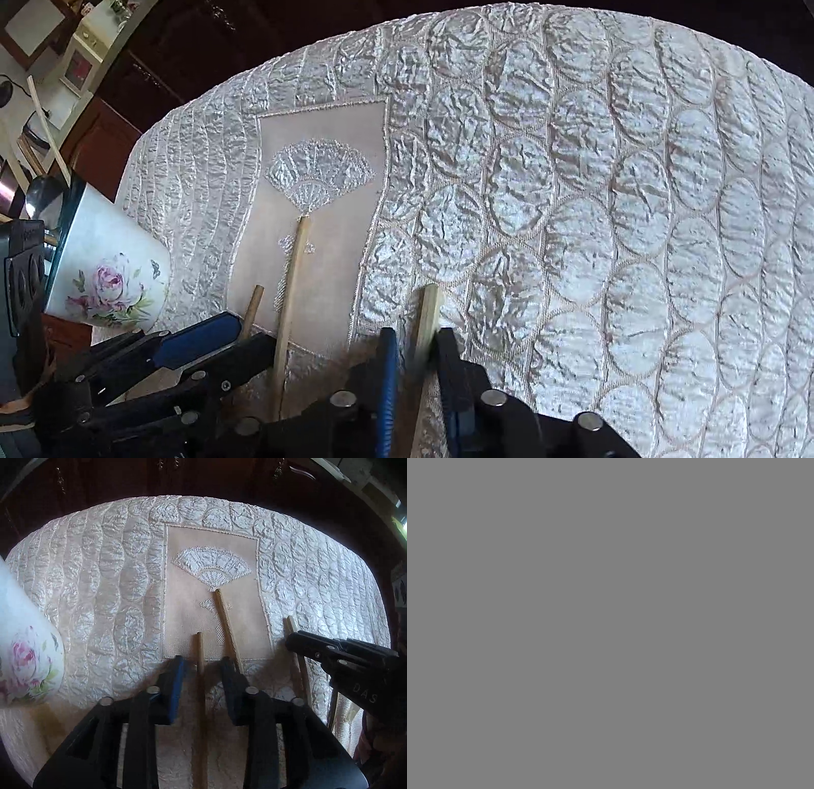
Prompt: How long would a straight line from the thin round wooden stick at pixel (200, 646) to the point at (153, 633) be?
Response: about 0.041 m

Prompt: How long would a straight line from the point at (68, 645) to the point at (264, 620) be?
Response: about 0.201 m

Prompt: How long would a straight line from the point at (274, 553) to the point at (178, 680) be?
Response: about 0.168 m

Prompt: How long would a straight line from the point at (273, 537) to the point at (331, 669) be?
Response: about 0.153 m

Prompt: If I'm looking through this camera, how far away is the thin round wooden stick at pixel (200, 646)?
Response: about 0.129 m

